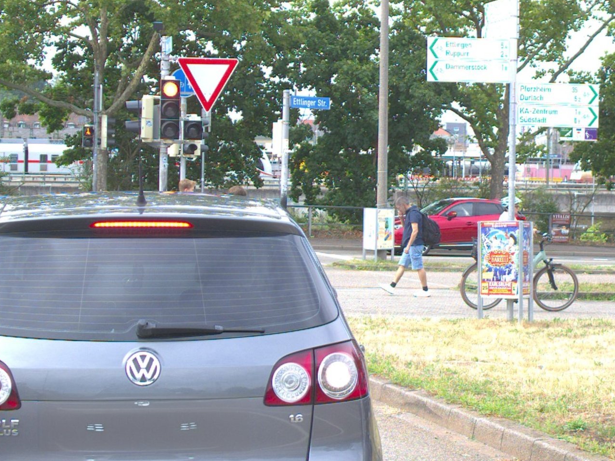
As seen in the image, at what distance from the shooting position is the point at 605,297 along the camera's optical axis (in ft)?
91.4

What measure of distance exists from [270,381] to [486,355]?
32.2ft

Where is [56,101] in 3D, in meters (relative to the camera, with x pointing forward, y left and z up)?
(48.34, 7.35, 3.74)

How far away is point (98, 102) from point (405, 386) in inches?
1440

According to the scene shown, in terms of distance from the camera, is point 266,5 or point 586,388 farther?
point 266,5

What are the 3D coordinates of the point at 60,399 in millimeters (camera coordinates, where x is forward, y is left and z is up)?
(5347, 800, -547)

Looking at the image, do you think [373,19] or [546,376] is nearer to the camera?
[546,376]

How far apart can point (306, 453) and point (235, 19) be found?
3911 cm

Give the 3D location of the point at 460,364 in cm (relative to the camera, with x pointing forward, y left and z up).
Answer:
(1411, -132, -115)

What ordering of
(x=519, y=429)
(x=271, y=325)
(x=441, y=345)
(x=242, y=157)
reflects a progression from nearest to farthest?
1. (x=271, y=325)
2. (x=519, y=429)
3. (x=441, y=345)
4. (x=242, y=157)

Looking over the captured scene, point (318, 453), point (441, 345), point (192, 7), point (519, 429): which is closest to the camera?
point (318, 453)

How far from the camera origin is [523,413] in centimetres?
1063

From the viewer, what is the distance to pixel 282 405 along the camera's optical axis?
5.43m

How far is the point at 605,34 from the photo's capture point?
4798 centimetres

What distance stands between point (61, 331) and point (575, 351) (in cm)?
1020

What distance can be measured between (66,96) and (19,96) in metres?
1.38

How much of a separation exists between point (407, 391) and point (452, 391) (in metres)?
0.45

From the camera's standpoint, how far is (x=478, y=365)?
45.9ft

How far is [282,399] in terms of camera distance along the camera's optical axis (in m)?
5.43

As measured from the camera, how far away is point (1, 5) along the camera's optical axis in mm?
44993

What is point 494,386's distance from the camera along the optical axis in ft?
39.9

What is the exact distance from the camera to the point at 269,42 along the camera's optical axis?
4426 centimetres

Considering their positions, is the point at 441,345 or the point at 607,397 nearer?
the point at 607,397
